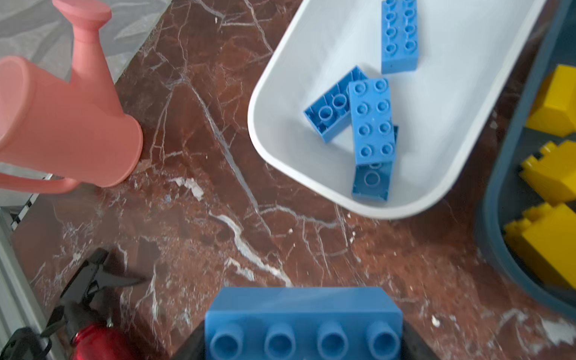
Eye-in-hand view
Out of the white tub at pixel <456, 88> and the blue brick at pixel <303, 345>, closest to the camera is the blue brick.
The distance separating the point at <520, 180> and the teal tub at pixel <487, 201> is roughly 8 centimeters.
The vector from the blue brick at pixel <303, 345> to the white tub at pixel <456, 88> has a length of 24 centimeters.
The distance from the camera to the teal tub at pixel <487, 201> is 14 centimeters.
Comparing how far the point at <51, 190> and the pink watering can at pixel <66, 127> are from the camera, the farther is the point at <51, 190>.
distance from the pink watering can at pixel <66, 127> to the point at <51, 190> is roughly 11 centimeters
